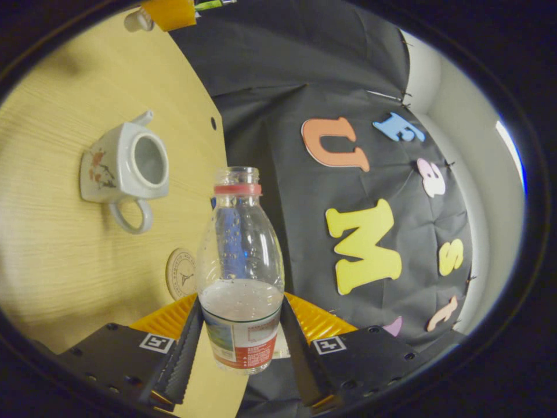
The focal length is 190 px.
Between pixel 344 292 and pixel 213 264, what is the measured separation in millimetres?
669

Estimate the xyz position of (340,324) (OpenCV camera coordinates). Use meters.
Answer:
(0.041, 0.076, 0.086)

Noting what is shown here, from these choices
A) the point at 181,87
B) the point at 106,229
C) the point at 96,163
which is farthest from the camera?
the point at 181,87

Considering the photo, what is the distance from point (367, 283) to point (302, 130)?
0.839 metres

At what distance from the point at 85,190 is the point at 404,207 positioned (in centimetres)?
102.2

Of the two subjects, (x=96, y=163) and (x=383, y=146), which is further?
(x=383, y=146)

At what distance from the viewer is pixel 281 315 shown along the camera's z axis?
0.384ft

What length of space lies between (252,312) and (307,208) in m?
0.646

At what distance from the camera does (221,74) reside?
73.2cm

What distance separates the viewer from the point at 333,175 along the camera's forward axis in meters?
0.790

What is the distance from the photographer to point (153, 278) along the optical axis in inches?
6.68

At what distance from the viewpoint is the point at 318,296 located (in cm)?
60.6

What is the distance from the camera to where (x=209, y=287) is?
99 mm

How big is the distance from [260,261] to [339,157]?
2.768ft

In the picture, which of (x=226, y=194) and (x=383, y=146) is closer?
(x=226, y=194)

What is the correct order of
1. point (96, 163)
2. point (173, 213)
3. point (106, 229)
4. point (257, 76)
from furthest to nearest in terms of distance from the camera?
1. point (257, 76)
2. point (173, 213)
3. point (106, 229)
4. point (96, 163)

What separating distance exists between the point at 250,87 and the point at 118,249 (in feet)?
3.879

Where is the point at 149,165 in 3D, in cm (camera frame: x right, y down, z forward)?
(-11.3, -4.6, 13.3)

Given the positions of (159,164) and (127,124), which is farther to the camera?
(159,164)

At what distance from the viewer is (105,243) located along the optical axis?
11.4 centimetres

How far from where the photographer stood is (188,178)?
1.182 ft

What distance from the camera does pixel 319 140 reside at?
855mm

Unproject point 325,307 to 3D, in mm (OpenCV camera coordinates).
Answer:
(190, 406, 588)
